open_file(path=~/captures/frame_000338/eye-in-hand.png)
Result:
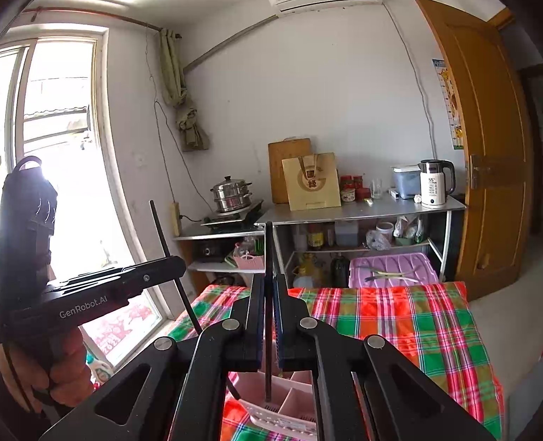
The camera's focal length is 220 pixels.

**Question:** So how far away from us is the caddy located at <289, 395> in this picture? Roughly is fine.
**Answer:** 0.2 m

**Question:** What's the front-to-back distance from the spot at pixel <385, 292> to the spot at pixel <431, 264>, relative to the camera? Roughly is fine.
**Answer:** 0.6 m

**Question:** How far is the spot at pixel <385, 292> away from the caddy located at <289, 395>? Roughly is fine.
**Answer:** 0.4 m

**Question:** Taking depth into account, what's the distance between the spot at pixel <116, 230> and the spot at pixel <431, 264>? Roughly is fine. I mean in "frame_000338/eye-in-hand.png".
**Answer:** 2.1 m

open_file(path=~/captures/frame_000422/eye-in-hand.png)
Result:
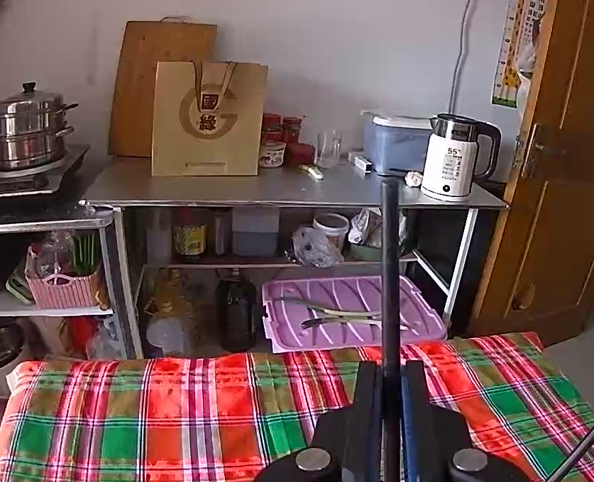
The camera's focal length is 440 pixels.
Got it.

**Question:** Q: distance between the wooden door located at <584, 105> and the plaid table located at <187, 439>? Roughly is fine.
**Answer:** 1.5 m

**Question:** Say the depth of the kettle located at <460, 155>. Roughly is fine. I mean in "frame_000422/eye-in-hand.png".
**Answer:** 1.1 m

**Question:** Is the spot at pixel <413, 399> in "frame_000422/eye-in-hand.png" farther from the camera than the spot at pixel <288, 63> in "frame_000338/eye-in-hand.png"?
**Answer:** no

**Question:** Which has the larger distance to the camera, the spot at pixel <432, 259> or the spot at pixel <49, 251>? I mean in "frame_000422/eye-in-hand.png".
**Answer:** the spot at pixel <432, 259>

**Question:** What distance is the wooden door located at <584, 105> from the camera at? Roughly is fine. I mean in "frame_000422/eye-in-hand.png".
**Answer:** 1.2 m

